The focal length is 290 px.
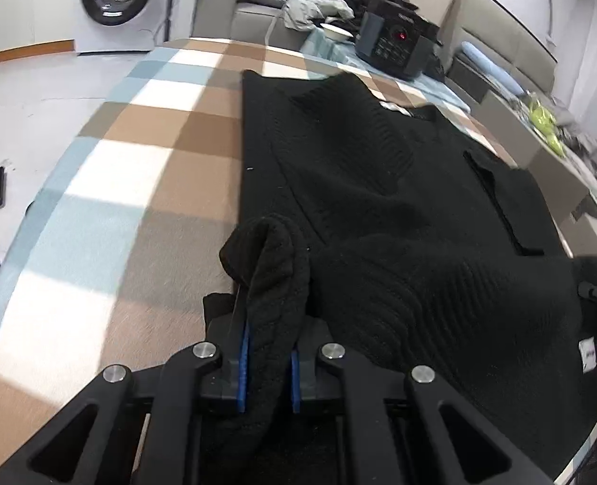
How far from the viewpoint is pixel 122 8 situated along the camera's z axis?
3.575ft

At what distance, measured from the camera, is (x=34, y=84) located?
98.1cm

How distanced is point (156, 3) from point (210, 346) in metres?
1.98

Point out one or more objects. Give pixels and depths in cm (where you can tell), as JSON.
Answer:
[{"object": "checked cloth", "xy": [144, 186], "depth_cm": 18.0}, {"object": "sofa", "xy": [249, 14], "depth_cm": 118.8}, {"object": "knit sweater", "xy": [396, 214]}]

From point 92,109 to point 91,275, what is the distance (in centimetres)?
131.5

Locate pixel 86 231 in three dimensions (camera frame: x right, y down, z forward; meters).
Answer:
(-0.129, -0.004, 0.146)

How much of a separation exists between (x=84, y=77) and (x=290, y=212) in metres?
1.74

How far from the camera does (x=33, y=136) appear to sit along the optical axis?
0.79m

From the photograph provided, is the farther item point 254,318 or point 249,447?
point 254,318

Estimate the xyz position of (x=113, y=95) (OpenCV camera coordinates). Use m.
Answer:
(-0.190, -0.151, 0.233)

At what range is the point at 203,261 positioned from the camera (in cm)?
16.3

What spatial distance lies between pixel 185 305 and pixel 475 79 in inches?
110.16

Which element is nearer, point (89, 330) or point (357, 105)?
point (89, 330)

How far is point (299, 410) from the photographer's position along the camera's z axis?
68mm

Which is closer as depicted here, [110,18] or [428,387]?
[428,387]

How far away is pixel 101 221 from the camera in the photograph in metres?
0.15

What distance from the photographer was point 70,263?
0.430 feet

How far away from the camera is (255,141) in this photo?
0.22 meters
